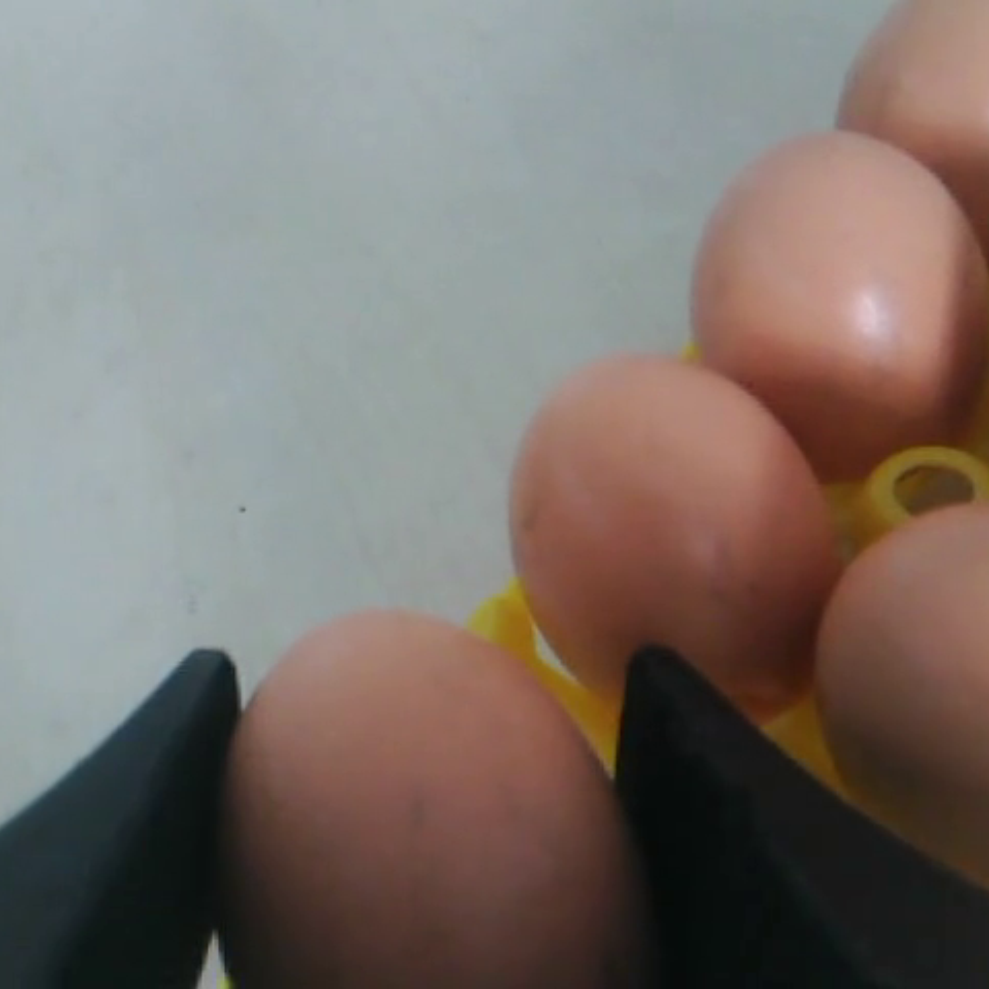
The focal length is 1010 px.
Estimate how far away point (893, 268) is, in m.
0.143
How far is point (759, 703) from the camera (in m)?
0.132
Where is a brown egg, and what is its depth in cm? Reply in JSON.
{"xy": [423, 814], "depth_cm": 9.3}
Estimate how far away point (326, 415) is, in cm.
27.1
